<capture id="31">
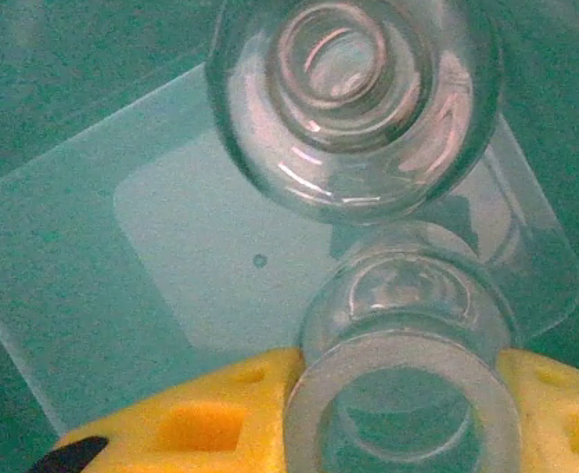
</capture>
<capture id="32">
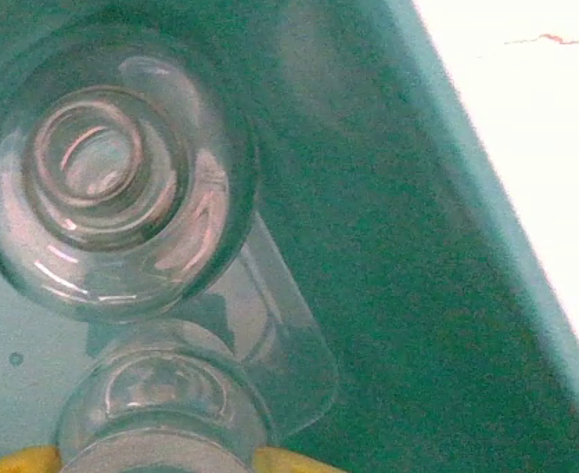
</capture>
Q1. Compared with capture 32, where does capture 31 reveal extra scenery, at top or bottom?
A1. bottom

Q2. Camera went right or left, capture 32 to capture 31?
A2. left

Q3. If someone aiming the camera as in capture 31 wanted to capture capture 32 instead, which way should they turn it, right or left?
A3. right

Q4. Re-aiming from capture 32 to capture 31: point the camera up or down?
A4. down

